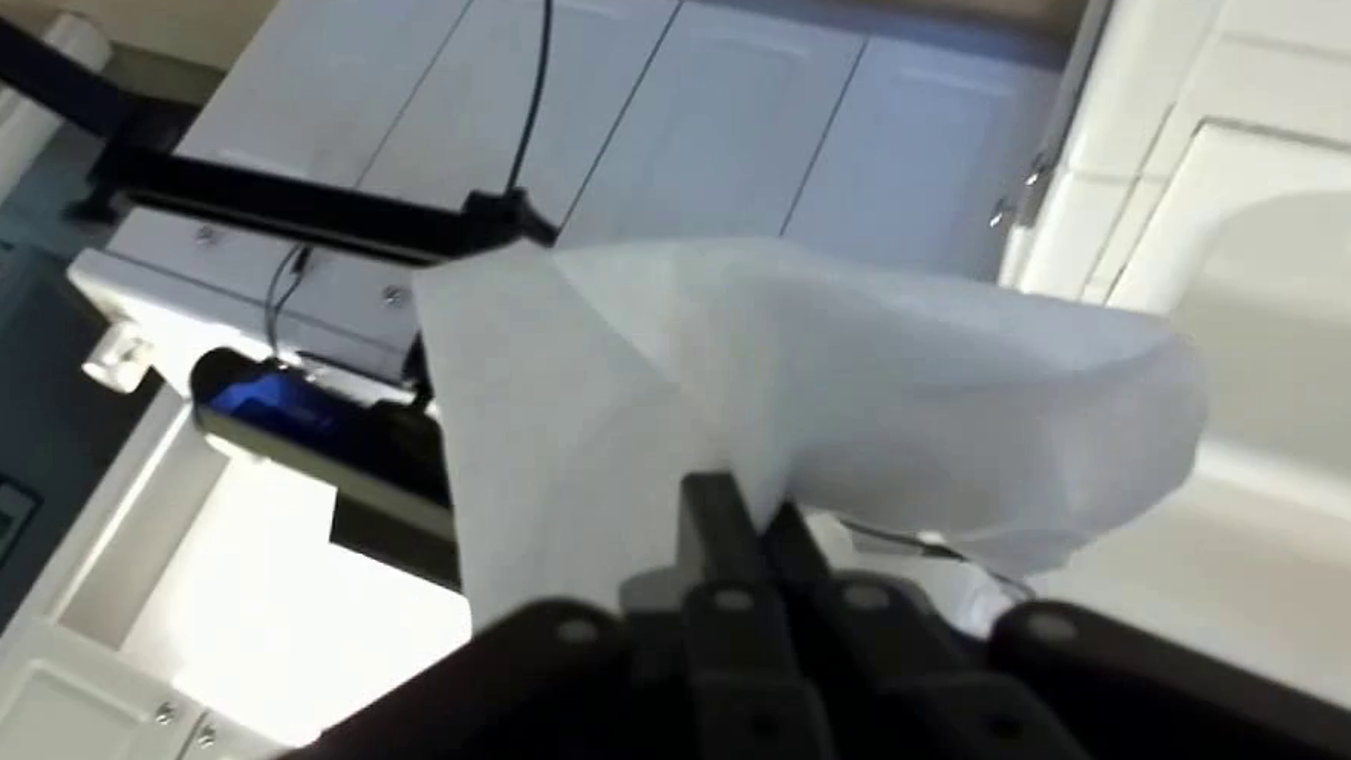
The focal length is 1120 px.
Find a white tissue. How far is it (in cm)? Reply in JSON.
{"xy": [857, 389], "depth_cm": 16.8}
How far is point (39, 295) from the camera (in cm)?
624.1
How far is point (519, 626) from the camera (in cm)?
12.0
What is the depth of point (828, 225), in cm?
166.5
